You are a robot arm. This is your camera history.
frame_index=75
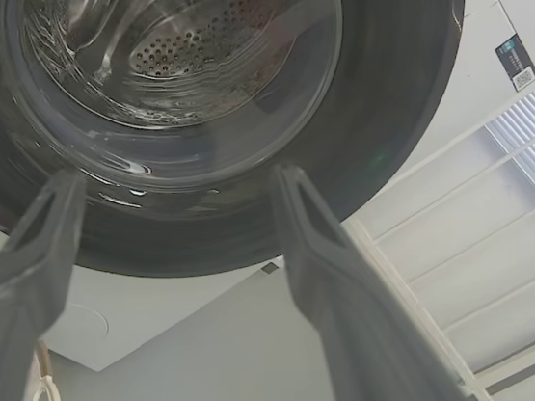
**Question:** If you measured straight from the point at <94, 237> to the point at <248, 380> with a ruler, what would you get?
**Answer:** Best guess: 76 cm.

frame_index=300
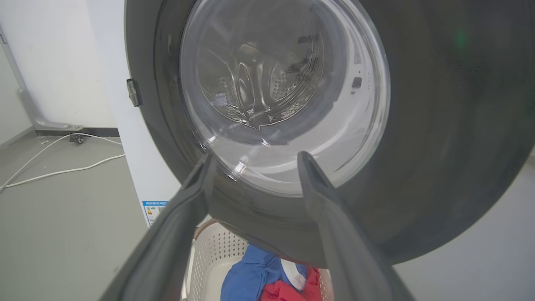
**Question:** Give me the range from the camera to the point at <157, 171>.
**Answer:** I'd estimate 49 cm.

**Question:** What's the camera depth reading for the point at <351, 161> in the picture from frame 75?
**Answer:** The depth is 49 cm.

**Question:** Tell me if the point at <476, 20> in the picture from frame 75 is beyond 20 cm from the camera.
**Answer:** yes

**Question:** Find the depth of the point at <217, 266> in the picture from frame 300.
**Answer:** About 54 cm from the camera.

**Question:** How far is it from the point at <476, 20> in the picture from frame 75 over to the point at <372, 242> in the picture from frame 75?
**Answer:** Roughly 178 cm.

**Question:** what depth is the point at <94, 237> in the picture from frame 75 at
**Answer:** Around 48 cm.

